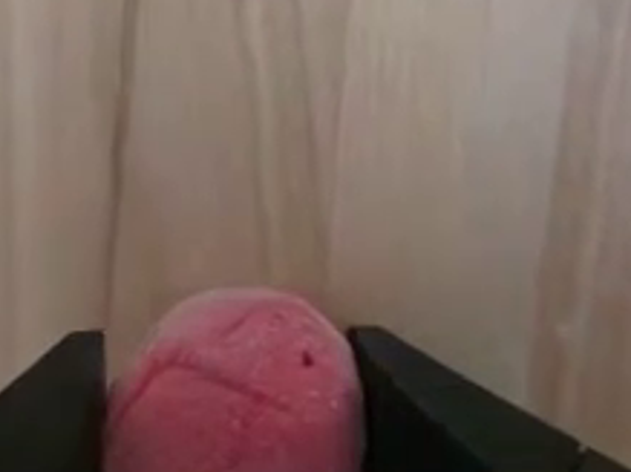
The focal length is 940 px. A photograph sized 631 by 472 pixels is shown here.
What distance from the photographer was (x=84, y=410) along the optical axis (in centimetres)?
8.1

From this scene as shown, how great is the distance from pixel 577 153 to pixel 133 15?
0.052m

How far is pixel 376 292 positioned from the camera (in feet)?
0.361

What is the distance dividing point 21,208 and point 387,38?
0.048m

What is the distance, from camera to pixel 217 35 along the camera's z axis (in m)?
0.107

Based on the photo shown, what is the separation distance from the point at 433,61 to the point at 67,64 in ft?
0.139

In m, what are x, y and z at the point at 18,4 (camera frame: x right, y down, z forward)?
(-0.036, -0.028, 0.107)

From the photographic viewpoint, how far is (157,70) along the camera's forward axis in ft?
0.354

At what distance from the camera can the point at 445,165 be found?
108mm

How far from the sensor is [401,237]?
10.9 cm

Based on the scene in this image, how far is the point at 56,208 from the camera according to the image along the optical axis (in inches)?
4.33

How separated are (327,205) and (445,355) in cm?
2.2

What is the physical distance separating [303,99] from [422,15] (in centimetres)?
1.6

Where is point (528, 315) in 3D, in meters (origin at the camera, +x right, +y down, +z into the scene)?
(0.023, 0.009, 0.110)

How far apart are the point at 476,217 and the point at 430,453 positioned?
0.034 meters

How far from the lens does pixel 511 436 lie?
8.0 centimetres

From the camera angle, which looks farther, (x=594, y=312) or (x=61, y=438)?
(x=594, y=312)

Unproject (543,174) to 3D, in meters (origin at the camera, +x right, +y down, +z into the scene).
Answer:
(0.024, -0.007, 0.108)

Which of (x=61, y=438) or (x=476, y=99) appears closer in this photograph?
(x=61, y=438)

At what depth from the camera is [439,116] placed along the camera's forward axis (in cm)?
10.8
